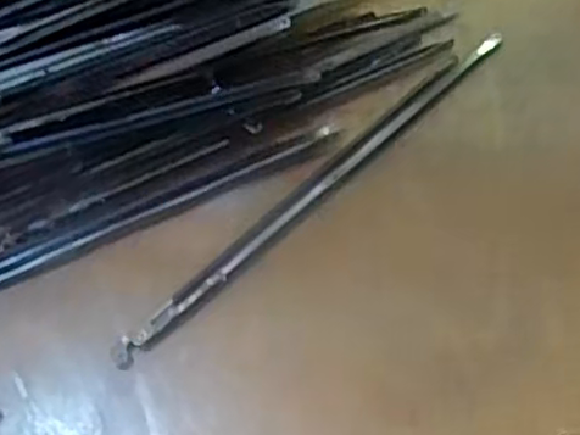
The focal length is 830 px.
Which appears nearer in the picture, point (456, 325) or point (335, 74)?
point (456, 325)

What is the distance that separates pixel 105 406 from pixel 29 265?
0.058 metres

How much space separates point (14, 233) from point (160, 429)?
3.40 inches

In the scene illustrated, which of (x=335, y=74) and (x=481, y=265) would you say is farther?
(x=335, y=74)

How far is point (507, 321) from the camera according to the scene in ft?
0.893

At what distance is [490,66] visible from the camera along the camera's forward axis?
0.324 metres

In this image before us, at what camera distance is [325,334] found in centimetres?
27.4

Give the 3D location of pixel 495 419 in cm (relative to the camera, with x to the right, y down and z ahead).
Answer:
(6.5, 6.4, 25.8)

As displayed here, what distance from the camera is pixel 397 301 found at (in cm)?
27.9

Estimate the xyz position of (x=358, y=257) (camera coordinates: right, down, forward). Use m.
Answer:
(0.024, 0.014, 0.287)

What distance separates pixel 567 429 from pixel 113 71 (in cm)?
19.5

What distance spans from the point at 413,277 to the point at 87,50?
0.456ft

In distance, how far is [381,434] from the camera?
0.852 feet

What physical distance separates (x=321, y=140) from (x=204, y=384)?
99 millimetres

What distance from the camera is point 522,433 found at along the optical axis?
10.07 inches

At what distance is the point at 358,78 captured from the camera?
12.55 inches

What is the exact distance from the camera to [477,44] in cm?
32.8

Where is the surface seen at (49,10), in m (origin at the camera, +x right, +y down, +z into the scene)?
(-0.085, -0.073, 0.303)

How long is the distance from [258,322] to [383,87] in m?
0.104

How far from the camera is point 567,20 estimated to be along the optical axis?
33.6 centimetres

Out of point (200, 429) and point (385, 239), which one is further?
point (385, 239)
